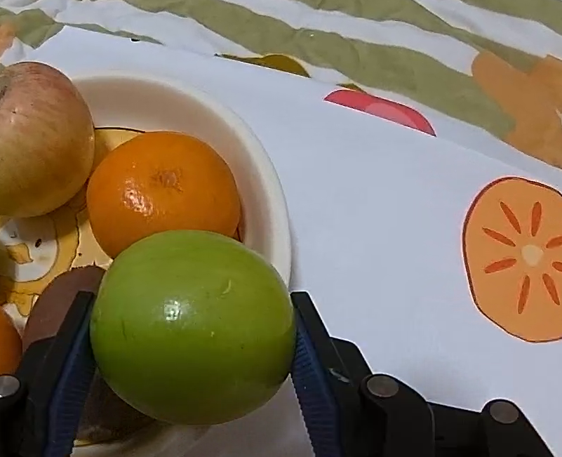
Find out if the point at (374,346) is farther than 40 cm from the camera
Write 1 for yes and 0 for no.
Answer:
0
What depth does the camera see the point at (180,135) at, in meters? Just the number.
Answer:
0.16
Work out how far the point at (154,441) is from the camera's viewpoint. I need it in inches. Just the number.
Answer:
5
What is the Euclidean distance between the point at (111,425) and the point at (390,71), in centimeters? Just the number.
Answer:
48
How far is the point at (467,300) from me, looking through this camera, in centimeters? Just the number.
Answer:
18
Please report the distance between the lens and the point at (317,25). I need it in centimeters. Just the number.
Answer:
54
